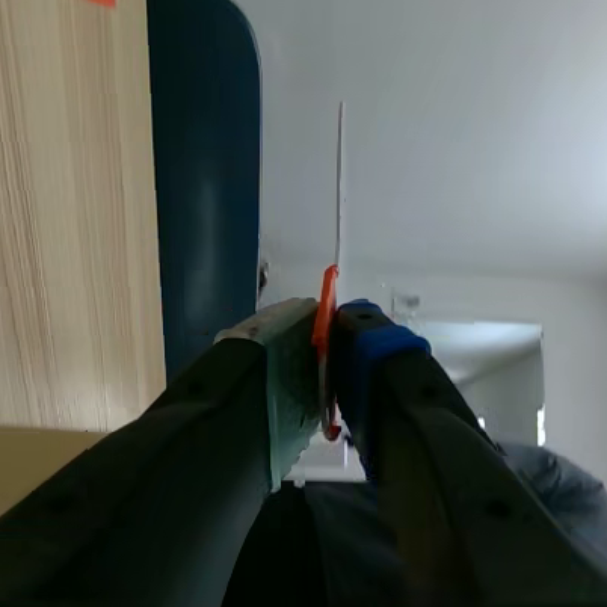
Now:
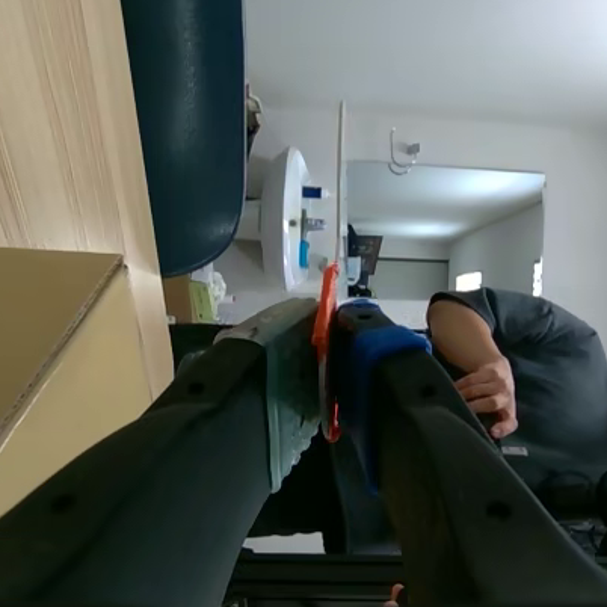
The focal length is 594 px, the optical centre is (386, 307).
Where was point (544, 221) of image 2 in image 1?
[543, 369]
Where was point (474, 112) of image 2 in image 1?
[472, 267]
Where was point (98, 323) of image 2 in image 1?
hidden
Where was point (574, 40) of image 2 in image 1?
[561, 203]
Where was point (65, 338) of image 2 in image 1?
hidden
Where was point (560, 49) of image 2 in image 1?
[549, 211]
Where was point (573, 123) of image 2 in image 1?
[565, 276]
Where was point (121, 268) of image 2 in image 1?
hidden
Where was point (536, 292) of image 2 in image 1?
[541, 440]
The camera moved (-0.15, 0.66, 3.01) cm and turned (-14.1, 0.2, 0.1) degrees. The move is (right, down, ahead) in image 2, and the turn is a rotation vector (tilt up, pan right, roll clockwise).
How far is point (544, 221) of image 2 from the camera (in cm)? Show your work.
In image 1: (543, 369)
Lens distortion: small
With the camera's turn undone = (543, 369) rotated by (14.1, -0.2, -0.1) degrees = (541, 222)
Disparity in x = 541 − 544 = -3 px, too small to triangulate
Estimated depth ≈ 277.9 cm
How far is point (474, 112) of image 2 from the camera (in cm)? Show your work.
In image 1: (472, 267)
Lens distortion: small
With the camera's turn undone = (472, 267) rotated by (14.1, -0.2, -0.1) degrees = (474, 114)
Disparity in y = 114 − 112 = 2 px, too small to triangulate
Estimated depth ≈ 265.6 cm
